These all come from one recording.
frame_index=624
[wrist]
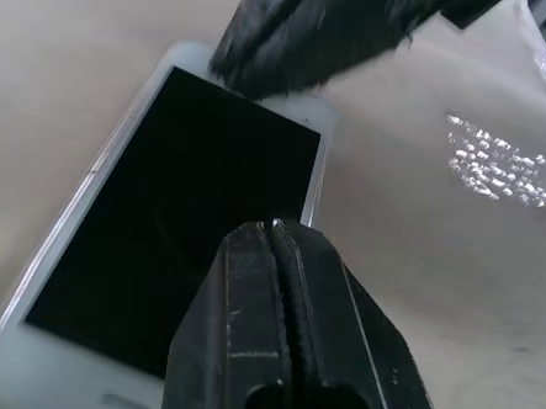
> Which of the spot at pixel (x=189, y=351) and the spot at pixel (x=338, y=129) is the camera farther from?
spot at pixel (x=338, y=129)
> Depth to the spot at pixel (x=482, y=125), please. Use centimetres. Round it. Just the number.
22
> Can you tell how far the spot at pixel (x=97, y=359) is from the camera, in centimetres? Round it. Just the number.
9
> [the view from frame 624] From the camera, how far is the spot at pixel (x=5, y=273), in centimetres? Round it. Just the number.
10
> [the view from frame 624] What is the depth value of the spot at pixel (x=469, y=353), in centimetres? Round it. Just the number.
13
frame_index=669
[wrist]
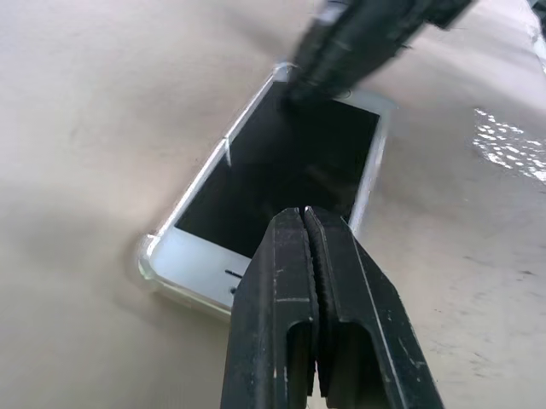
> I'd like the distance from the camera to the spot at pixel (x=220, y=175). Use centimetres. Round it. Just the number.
12
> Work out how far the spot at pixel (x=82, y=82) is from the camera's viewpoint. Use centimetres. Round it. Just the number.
13
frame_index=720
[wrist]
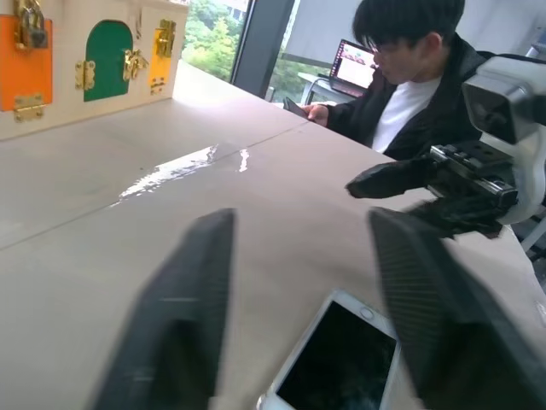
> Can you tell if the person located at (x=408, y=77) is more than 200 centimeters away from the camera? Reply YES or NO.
NO.
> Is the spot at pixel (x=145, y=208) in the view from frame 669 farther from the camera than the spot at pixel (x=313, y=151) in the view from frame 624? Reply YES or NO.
NO.
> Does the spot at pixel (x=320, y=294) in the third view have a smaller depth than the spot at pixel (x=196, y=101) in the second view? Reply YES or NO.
NO.
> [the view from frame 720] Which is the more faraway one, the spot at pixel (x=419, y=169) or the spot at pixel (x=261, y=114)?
spot at pixel (x=261, y=114)
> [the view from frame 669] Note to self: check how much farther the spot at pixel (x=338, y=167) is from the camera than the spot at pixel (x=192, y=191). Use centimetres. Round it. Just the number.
2
